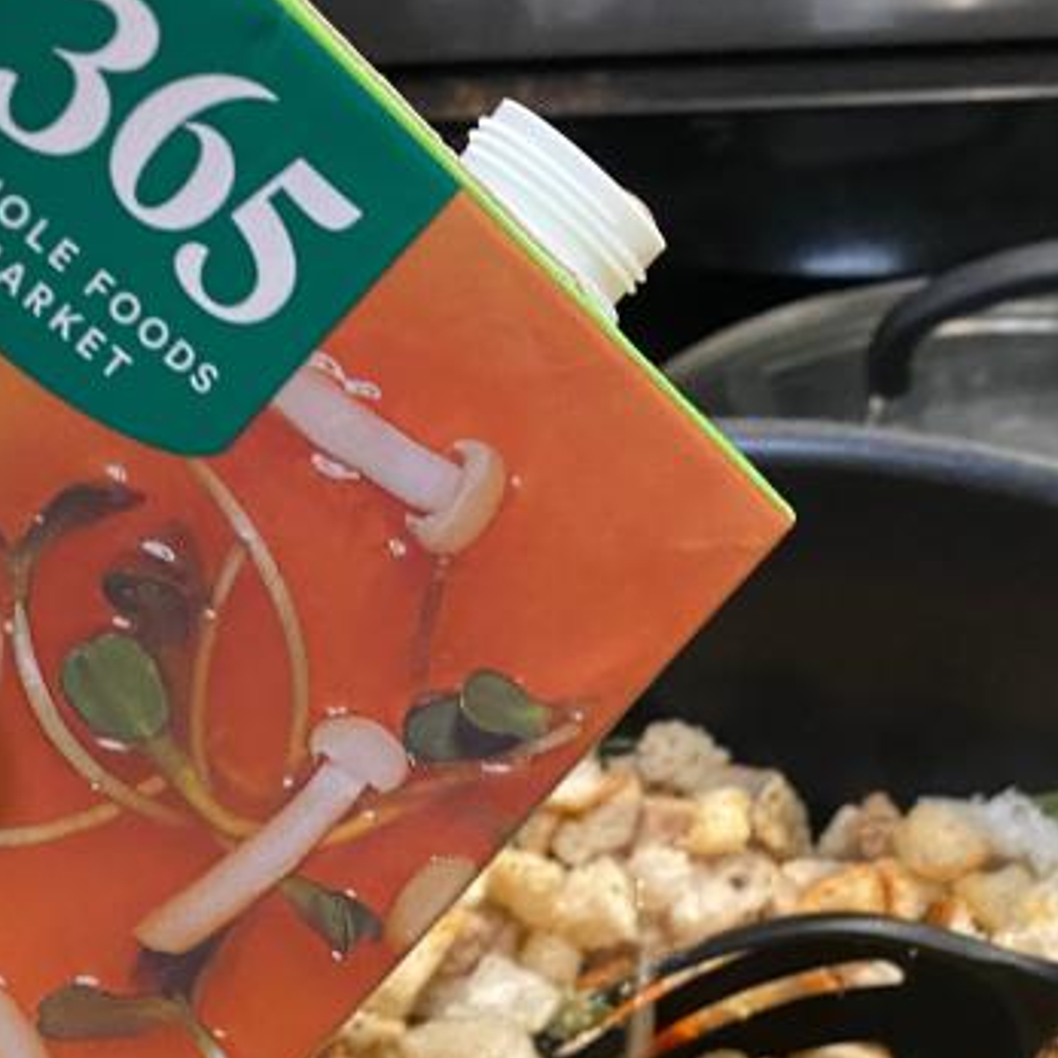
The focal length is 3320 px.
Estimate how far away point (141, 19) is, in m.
0.407
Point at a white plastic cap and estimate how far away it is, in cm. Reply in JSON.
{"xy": [565, 202], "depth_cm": 43.4}
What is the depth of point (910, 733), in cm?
75.5
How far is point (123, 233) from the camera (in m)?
0.419
